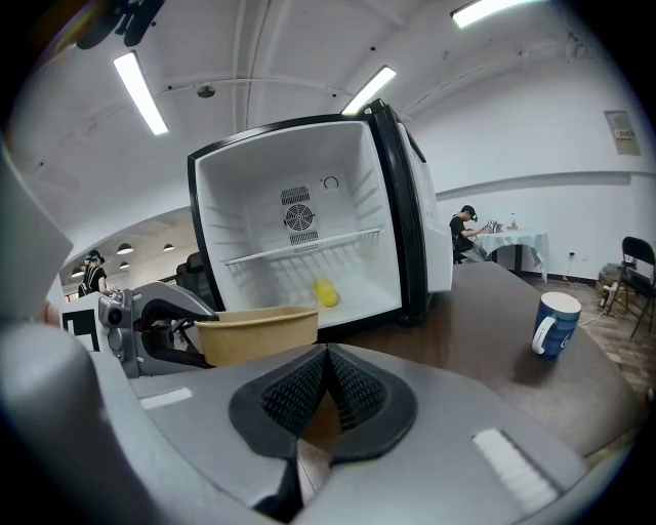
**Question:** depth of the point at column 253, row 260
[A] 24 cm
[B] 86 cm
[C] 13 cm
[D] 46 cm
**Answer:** [D] 46 cm

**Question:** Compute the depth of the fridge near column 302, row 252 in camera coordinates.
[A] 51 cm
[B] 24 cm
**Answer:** [A] 51 cm

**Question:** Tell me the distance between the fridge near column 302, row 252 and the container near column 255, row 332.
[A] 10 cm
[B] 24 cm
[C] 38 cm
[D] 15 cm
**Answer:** [C] 38 cm

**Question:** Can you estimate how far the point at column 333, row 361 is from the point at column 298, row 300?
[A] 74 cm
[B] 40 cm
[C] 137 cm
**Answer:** [B] 40 cm

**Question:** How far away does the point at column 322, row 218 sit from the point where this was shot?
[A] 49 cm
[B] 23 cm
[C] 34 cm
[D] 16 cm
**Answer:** [A] 49 cm

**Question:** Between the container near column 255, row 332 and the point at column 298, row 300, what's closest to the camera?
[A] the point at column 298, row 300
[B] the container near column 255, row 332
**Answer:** [B] the container near column 255, row 332

